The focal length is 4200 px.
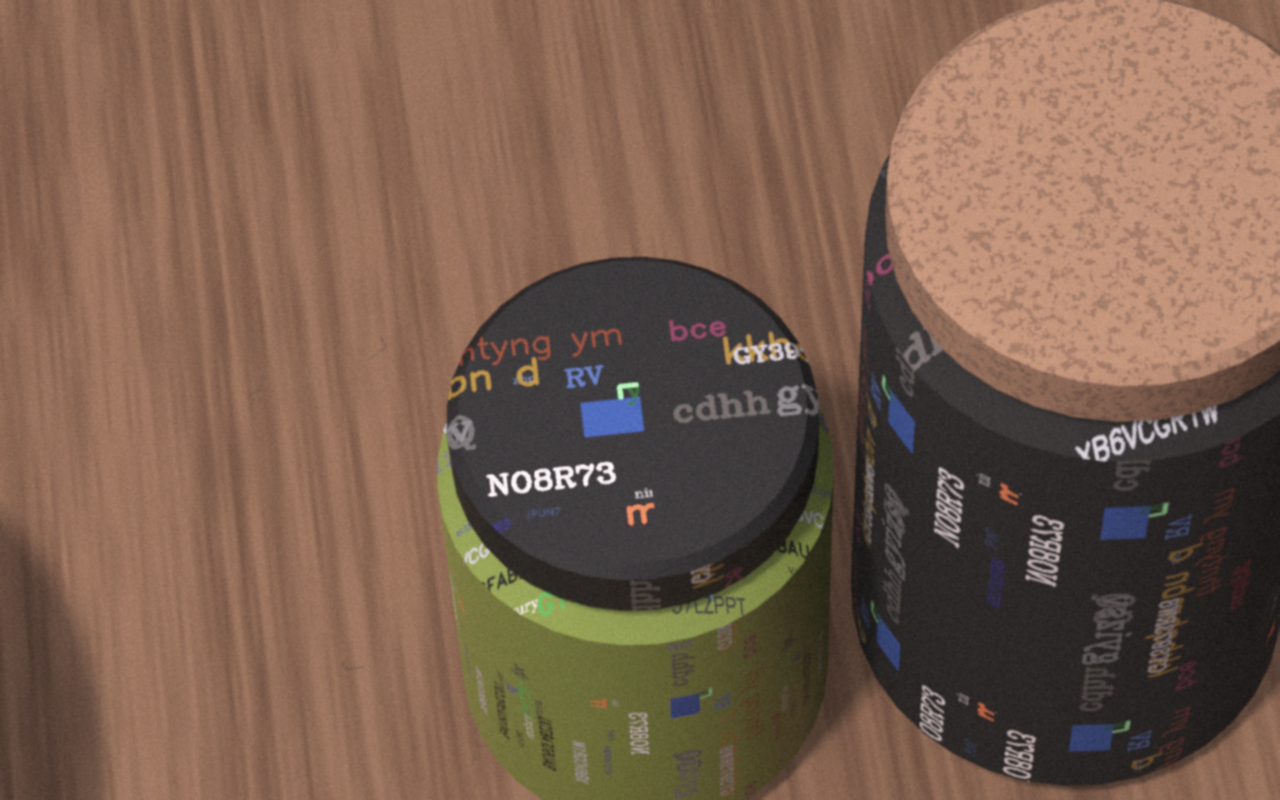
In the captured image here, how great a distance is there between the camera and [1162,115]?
26.16 inches

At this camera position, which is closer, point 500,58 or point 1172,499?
point 1172,499

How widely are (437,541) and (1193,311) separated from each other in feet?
0.648

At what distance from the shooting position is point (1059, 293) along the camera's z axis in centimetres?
64.8

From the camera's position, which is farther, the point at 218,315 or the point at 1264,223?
the point at 218,315

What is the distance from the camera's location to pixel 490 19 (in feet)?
2.806

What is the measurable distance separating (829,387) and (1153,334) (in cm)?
17.1

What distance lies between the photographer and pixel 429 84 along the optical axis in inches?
33.37

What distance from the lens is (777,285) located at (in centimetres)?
82.2

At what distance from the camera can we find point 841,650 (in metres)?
0.782

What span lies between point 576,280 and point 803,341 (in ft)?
0.382

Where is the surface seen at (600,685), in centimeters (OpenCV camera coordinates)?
(-0.7, 4.8, 70.9)

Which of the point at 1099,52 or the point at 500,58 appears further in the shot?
the point at 500,58

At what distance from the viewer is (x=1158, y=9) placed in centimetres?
67.5

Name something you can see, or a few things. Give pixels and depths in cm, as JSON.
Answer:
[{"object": "jar", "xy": [1075, 391], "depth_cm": 64.6}]

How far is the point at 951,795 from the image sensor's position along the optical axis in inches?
30.17

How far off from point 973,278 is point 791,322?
0.169m

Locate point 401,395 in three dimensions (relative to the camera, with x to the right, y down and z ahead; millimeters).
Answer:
(-46, -1, 811)
